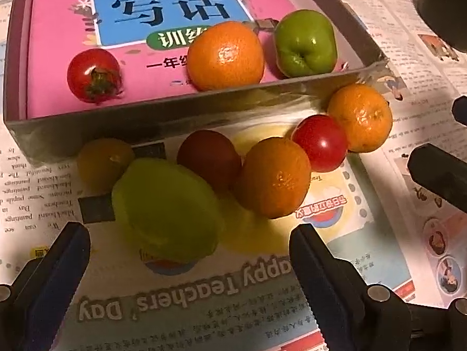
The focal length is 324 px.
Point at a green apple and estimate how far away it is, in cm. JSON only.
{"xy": [305, 43], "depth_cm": 16.3}
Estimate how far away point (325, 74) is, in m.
0.161
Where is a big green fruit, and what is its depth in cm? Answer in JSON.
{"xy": [167, 206], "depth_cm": 12.1}
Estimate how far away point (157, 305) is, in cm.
13.0
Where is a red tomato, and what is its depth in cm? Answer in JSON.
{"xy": [321, 143], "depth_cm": 15.8}
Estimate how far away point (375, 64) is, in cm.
17.5
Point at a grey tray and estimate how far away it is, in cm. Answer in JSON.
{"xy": [116, 127], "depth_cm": 15.0}
